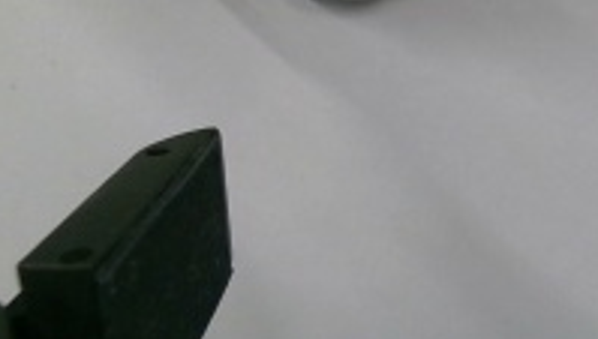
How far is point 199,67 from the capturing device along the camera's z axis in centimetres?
21.3

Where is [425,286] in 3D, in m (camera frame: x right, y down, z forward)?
(0.035, 0.032, 0.177)

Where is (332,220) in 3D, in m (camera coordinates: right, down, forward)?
(0.010, 0.014, 0.186)

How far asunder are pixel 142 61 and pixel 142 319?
0.148 m

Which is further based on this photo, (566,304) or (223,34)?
(223,34)

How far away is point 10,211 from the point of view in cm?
17.4

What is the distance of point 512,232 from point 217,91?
10.1cm

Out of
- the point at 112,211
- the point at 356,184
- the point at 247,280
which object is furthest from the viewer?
the point at 356,184

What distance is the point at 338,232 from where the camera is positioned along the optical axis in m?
0.184

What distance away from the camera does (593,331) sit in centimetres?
17.6

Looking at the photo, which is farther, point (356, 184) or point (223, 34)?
point (223, 34)

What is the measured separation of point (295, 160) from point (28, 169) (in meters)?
0.070

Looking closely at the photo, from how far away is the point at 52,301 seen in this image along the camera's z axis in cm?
6.9

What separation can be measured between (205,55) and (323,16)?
4.8 centimetres

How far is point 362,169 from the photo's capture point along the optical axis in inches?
7.83

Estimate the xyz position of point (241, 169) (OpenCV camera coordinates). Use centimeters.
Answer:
(-1.5, 0.0, 19.2)

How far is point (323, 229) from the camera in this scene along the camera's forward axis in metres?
0.184

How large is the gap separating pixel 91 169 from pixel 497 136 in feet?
0.414

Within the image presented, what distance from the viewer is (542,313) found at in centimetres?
17.7

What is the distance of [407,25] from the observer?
24.5cm

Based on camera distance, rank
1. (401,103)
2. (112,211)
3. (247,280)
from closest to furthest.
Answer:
(112,211), (247,280), (401,103)

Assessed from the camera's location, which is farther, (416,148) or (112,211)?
(416,148)

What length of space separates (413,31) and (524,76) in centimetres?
4.6
